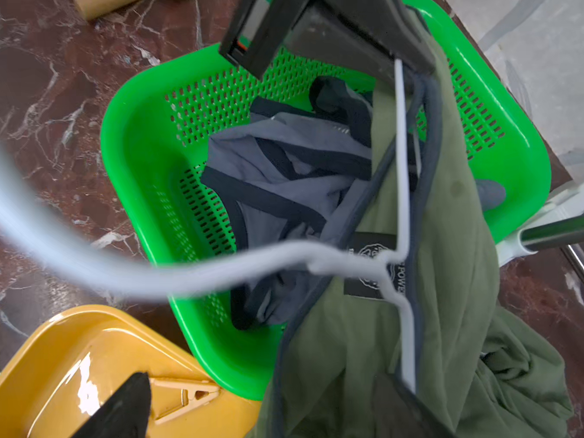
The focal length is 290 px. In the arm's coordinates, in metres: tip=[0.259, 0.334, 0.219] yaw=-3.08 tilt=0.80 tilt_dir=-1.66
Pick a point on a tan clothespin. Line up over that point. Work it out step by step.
Tan clothespin: pixel (199, 393)
Going straight down, the gripper lands at: (235, 350)
Gap right in the image ≈ -0.026 m
Gap up in the image ≈ -0.038 m
Image right, in the arm's axes = (cos(yaw), sin(yaw)) = (cos(-3.08), sin(-3.08)) = (-0.998, -0.062)
Image up, in the arm's axes = (-sin(yaw), cos(yaw)) = (0.062, -0.998)
Move = gap right * image right + gap up * image up = -0.026 * (-0.998, -0.062) + (-0.038) * (0.062, -0.998) = (0.024, 0.040) m
New position = tip + move = (0.259, 0.334) + (0.024, 0.040) = (0.283, 0.374) m
Distance to move = sqrt(0.024^2 + 0.040^2) = 0.047 m
Lined up before moving (within 0.02 m)? 0.047 >= 0.02, so no
